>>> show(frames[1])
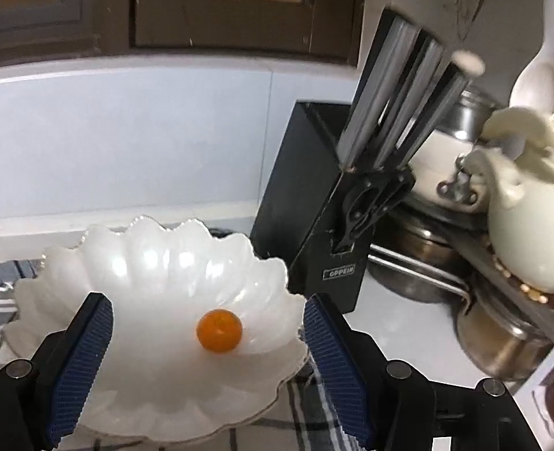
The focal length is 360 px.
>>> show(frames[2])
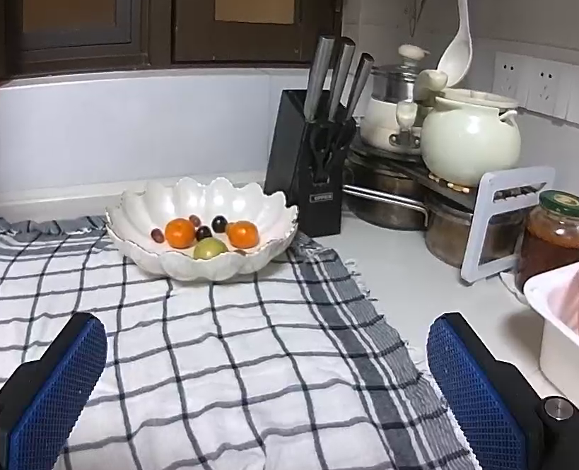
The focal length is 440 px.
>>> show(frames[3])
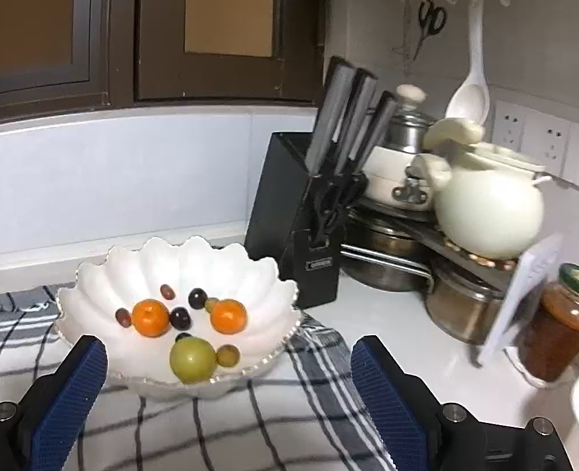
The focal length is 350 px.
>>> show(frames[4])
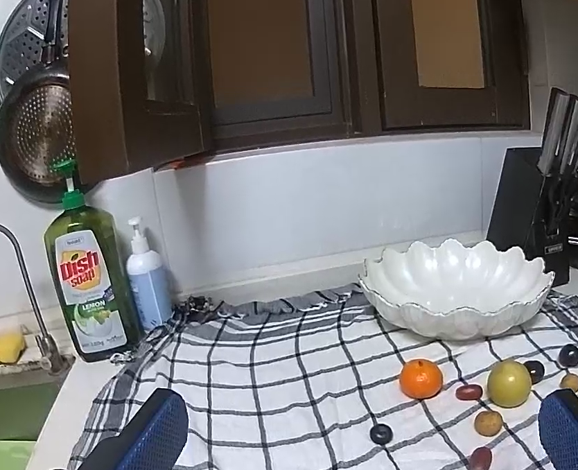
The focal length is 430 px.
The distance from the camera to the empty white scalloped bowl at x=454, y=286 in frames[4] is 652 mm.
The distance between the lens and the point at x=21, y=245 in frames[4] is 647 mm.
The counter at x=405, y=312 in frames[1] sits 446 mm from the camera.
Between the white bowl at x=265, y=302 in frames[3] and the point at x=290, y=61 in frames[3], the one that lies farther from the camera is the point at x=290, y=61 in frames[3].
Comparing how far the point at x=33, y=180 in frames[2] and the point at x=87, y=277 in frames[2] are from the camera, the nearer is the point at x=87, y=277 in frames[2].
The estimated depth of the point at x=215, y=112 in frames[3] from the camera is 516 mm.
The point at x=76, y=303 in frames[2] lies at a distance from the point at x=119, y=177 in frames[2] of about 307 mm.
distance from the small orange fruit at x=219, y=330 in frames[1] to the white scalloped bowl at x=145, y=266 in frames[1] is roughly 134 mm
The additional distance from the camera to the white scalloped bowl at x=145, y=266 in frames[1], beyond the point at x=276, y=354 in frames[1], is 86 mm.
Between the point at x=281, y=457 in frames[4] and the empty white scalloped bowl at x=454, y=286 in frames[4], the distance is 423 mm.
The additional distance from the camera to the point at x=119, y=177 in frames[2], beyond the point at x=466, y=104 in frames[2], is 196 mm.
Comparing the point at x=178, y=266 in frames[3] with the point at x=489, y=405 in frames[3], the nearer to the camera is the point at x=489, y=405 in frames[3].
